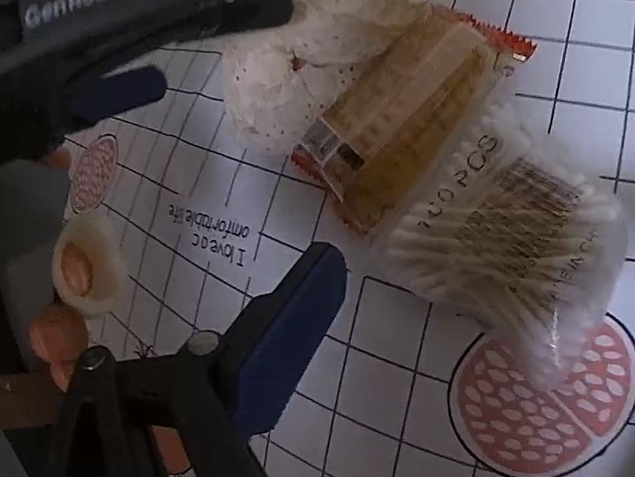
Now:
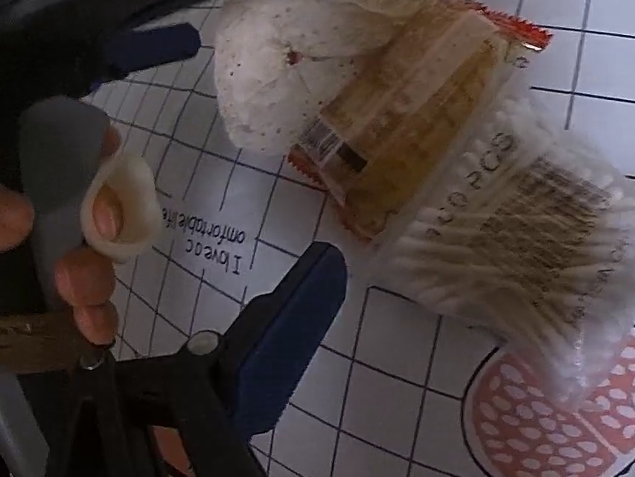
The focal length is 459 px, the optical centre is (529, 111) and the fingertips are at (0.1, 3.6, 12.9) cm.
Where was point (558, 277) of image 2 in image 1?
[534, 265]
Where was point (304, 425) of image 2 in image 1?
[302, 408]
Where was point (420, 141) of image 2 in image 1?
[414, 143]
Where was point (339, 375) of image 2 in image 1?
[335, 360]
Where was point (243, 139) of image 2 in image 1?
[249, 139]
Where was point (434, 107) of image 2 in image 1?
[427, 112]
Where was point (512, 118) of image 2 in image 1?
[496, 122]
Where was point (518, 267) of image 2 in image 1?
[499, 256]
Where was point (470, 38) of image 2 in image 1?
[460, 48]
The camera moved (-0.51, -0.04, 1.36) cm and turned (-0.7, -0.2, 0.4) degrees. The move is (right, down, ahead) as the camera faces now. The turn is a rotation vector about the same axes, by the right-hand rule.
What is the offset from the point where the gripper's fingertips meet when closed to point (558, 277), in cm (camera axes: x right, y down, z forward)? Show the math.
In image 1: (534, 265)
Lens distortion: small
Without the rotation = (534, 265) rotated by (0.7, 0.2, -0.4) degrees = (537, 259)
Shift in x = 537 - 558 = -21 px
Pixels from centre = 537 - 529 = 8 px
Depth = (focal length * move right - pixels from centre * move ahead) / shift = (459 * (-0.51) - 8 * 1.36) / (-21) = (-234.09 - 10.88) / (-21) = -244.97 / (-21) = 11.7 cm
Right of the camera ~ 0.8 cm
Down from the camera ~ 4.4 cm
From the fingertips = (right, down, depth) - fingertips = (0.8, 4.4, 11.7) - (0.1, 3.6, 12.9) = (0.7, 0.8, -1.2) cm
If I closed now, would that point be between the fingertips? yes
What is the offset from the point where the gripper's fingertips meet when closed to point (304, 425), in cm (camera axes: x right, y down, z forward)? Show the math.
In image 1: (302, 408)
Lens distortion: too large to triangulate
Depth ~ 12.7 cm
Right of the camera ~ -8.5 cm
Down from the camera ~ 11.8 cm
From the fingertips = (right, down, depth) - fingertips = (-8.5, 11.8, 12.7) - (0.1, 3.6, 12.9) = (-8.6, 8.2, -0.2) cm
If I closed now, would that point be between the fingertips? no
